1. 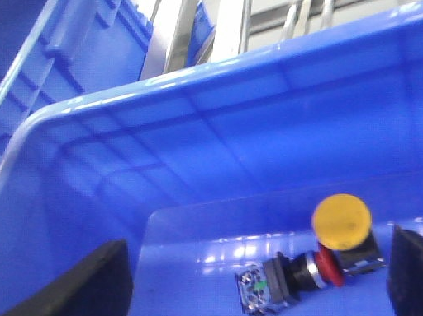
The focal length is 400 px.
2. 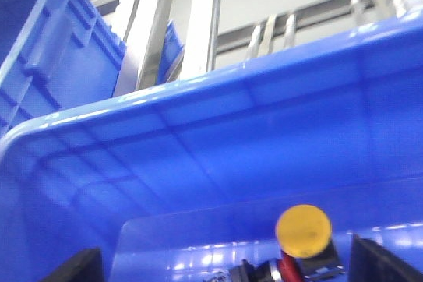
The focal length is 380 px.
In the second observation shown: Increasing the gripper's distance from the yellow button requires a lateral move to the left.
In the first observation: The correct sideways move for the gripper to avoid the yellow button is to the left.
